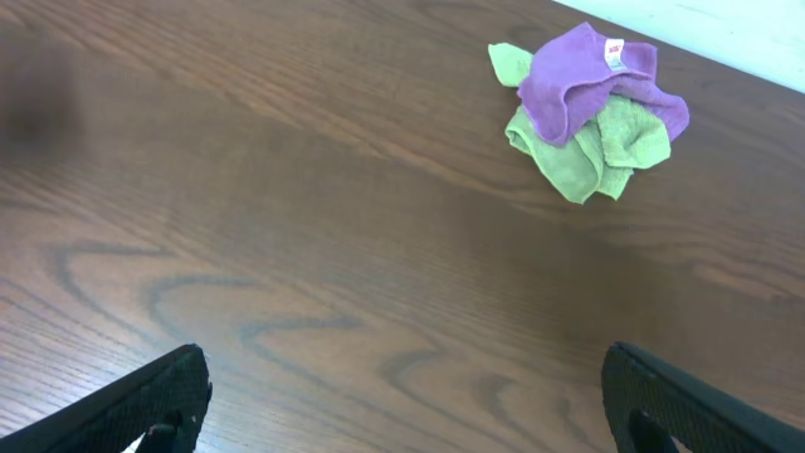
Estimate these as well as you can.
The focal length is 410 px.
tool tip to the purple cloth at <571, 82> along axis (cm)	38
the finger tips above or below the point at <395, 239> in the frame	below
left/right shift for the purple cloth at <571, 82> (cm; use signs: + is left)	-18
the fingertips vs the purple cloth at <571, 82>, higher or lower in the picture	lower
